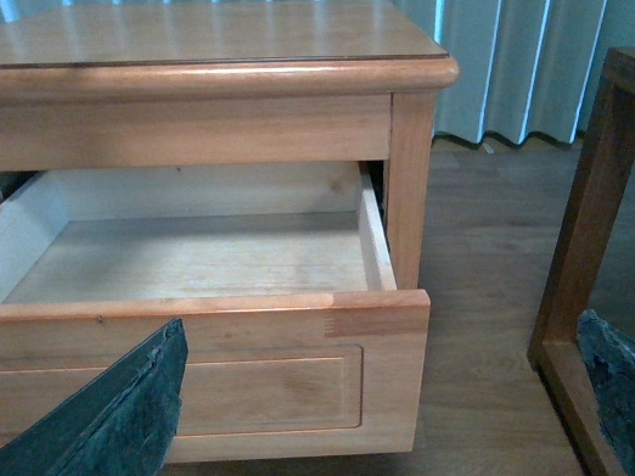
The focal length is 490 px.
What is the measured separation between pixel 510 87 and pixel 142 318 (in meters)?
1.383

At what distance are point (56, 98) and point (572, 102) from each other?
1406 millimetres

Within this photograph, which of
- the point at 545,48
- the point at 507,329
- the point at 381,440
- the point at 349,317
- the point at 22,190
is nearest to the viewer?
the point at 349,317

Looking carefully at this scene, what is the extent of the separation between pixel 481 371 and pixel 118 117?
61.4 centimetres

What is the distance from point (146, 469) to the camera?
0.084m

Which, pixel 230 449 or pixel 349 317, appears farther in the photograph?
pixel 230 449

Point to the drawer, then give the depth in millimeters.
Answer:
[191, 255], 502 millimeters

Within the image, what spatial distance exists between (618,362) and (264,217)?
1.594 feet

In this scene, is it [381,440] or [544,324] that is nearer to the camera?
[381,440]

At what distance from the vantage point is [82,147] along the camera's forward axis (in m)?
0.418

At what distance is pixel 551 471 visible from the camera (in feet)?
1.973

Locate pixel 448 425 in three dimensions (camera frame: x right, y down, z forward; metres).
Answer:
(0.180, 0.257, 0.663)

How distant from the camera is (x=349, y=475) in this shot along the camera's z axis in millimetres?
610

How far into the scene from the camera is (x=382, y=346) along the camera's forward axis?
293mm

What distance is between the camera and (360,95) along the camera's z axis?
0.393 m

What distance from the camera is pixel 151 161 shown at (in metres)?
0.425

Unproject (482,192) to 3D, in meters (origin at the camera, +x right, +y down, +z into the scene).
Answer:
(0.419, -0.114, 1.210)

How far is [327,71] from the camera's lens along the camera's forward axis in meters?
0.375
